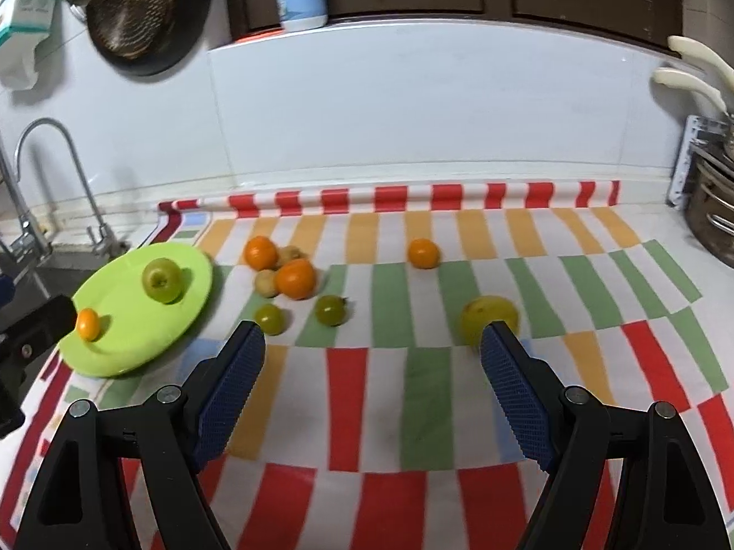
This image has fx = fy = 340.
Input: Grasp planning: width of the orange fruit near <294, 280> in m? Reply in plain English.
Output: Just about 0.041 m.
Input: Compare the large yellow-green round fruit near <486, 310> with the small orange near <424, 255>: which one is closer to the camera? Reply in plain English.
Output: The closer one is the large yellow-green round fruit.
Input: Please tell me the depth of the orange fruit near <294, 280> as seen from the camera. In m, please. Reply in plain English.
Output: The camera is 0.323 m from the orange fruit near <294, 280>.
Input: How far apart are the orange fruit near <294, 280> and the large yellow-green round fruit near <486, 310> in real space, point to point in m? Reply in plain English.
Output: It comes to 0.179 m.
